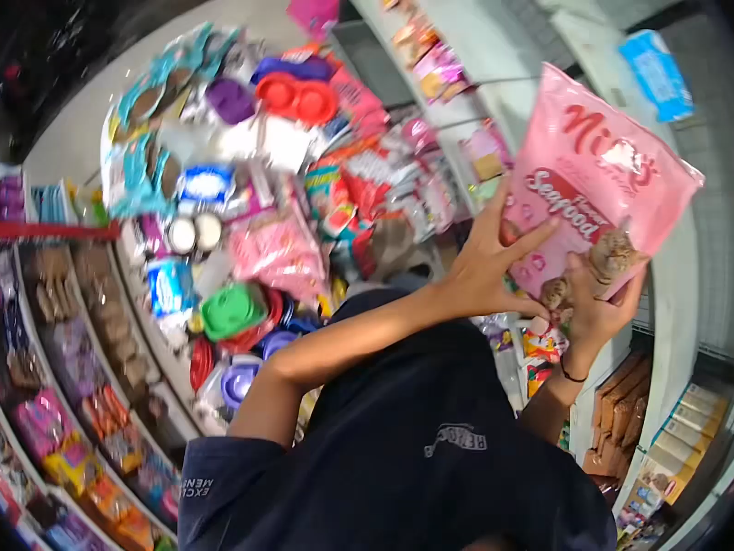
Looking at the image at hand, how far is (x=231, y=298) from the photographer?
730mm

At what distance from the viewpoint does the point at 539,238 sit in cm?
24.6

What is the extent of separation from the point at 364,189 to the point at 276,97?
1.543 feet

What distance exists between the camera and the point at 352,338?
0.34 meters

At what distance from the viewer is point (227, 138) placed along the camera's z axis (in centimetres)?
70.3

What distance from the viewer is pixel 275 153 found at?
85.0 cm

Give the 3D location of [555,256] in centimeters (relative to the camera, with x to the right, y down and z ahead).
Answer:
(20.2, -2.0, 25.2)

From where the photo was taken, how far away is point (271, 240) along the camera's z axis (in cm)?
82.5

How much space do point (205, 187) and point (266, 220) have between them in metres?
0.23

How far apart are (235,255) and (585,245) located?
90.2 centimetres

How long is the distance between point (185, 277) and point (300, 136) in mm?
599

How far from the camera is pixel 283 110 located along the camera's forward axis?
2.622 feet

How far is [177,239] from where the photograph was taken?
78.3 cm

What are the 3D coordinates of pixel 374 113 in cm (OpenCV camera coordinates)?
(2.7, -57.9, 88.9)

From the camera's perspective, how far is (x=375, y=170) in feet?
3.37

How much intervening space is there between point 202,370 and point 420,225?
1.08 metres

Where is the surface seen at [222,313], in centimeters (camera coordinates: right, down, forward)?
(-40.7, 11.0, 71.8)
